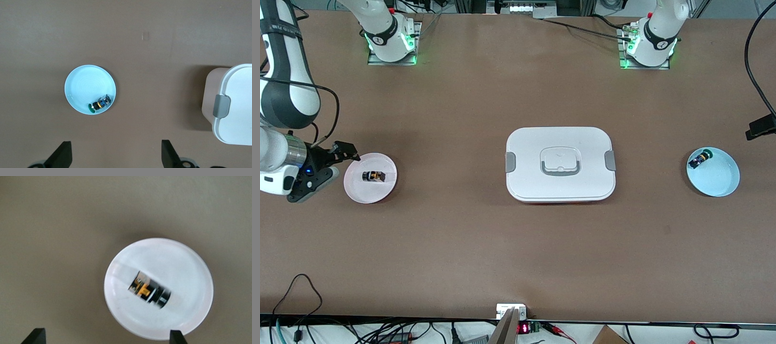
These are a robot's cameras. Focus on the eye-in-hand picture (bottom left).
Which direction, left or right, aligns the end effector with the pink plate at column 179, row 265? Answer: right
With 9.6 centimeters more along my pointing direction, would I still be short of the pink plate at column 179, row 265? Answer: yes
